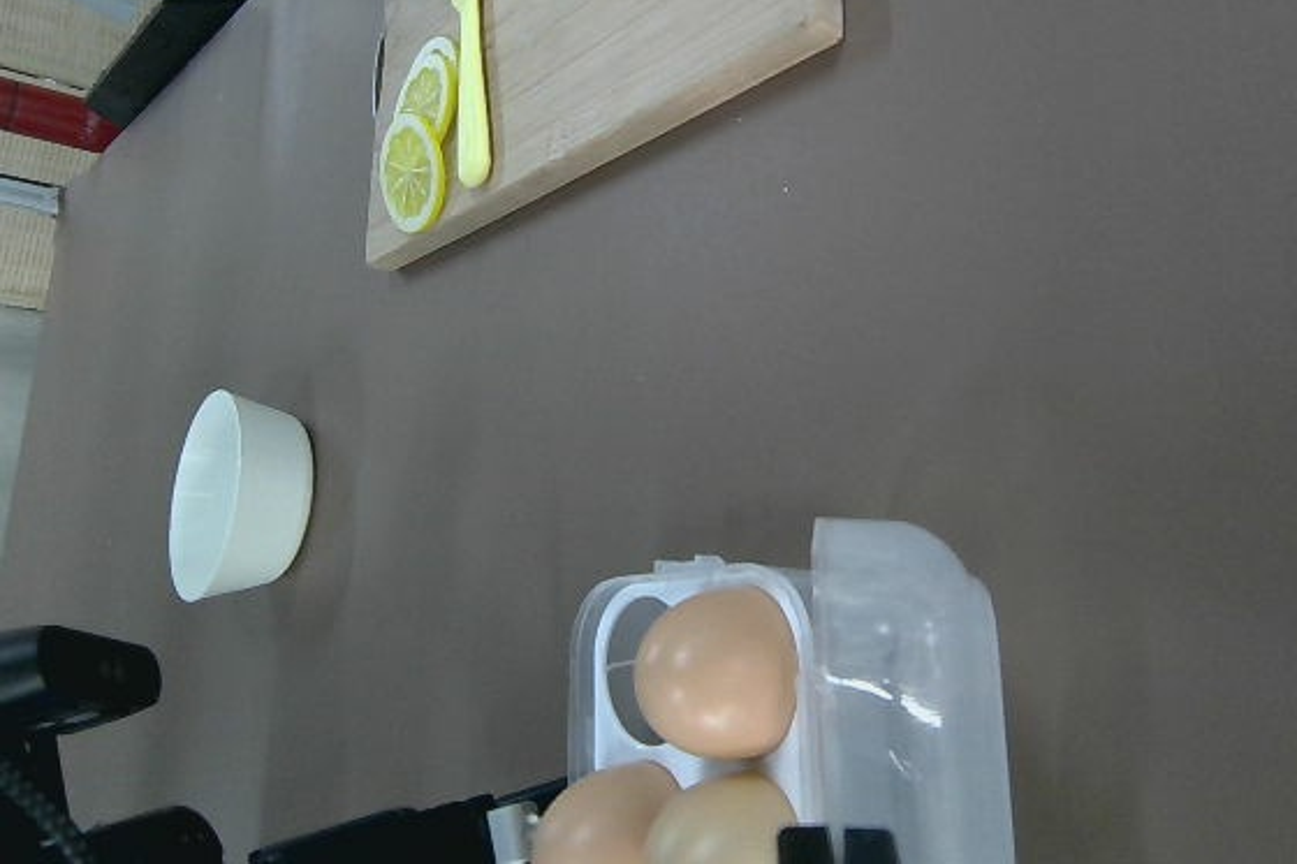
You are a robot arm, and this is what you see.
Query: Does the egg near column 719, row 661 measure more than 5 cm in width?
Result: No
Query: For the lid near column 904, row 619 to end up horizontally centred in the image, which way sideways does it need to move?
Result: Left
